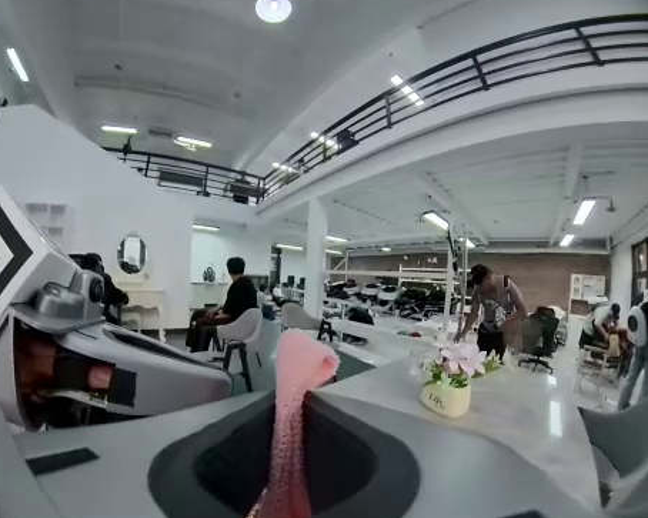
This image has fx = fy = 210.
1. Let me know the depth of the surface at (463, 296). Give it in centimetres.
approximately 226.1 cm
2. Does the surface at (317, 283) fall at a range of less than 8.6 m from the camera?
yes
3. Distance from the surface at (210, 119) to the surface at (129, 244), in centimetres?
approximately 377.9 cm
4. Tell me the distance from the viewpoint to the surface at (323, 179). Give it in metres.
approximately 3.498 m
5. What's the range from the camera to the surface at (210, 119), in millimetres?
approximately 4418 mm
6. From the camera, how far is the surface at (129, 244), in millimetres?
approximately 2459 mm
